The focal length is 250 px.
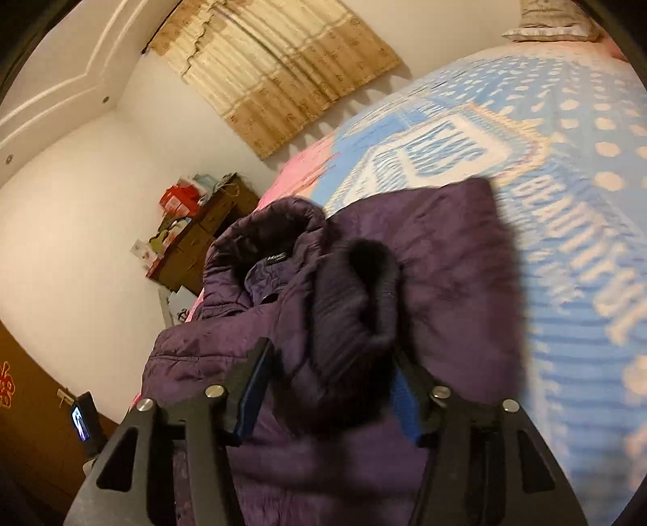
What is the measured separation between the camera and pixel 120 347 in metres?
1.28

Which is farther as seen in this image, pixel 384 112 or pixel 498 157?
pixel 384 112

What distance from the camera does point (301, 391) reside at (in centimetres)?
10.3

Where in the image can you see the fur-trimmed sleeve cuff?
[364, 291]

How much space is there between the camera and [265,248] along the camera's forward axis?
34.0cm

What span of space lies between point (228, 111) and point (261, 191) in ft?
2.87

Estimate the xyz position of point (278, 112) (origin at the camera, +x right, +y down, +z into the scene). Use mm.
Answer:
(-376, -1327, 1649)

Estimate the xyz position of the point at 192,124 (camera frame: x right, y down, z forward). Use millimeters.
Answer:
(-1266, -1459, 1771)

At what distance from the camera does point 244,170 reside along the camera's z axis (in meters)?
2.13

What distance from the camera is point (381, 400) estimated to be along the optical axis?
0.345 ft

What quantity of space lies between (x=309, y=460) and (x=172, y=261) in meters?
1.79

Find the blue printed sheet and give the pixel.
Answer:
[566, 182]

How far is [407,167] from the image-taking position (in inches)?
12.22

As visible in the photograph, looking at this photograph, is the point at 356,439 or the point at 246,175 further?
the point at 246,175

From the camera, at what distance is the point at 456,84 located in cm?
43.4

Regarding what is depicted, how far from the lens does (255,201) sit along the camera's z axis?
2223 mm

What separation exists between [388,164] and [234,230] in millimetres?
261

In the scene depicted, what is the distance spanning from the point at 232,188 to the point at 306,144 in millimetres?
759

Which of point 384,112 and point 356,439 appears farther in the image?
point 384,112
